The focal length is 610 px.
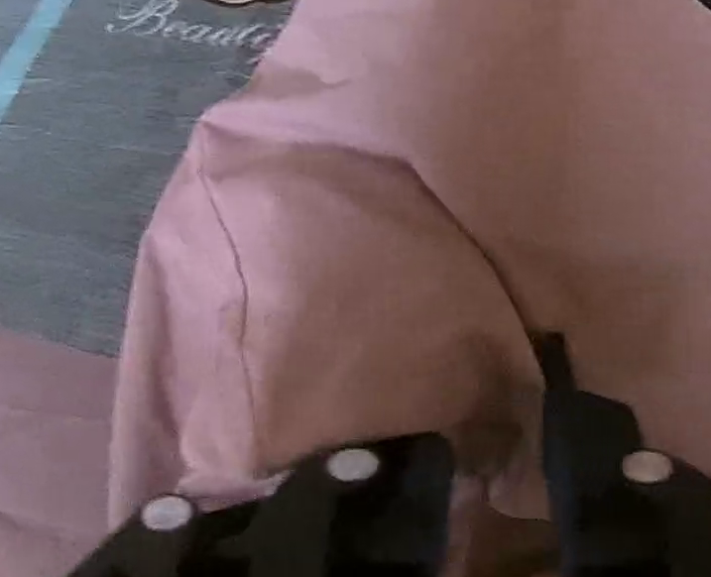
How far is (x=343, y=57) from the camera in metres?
0.13

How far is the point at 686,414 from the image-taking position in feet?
0.36

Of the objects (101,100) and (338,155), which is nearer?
(338,155)

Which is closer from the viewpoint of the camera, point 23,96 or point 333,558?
point 333,558

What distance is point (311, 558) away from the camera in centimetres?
7.0

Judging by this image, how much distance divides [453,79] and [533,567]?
10.6 cm

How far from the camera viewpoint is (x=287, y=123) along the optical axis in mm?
128

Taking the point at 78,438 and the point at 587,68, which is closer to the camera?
the point at 587,68

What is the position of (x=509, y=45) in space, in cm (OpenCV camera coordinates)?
(3.1, -5.1, 11.9)

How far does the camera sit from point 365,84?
12.3cm

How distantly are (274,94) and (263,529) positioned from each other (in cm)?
9.5

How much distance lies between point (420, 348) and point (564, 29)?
2.95 inches

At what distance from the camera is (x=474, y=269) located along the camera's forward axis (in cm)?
11.3

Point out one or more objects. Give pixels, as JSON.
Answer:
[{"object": "pink coat", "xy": [644, 162]}]

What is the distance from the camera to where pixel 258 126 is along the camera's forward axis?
13.1 centimetres

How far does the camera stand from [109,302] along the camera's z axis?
16.5 centimetres

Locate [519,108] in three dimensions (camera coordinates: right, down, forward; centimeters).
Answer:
(3.3, -3.6, 11.7)

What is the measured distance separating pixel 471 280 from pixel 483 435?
0.03 m
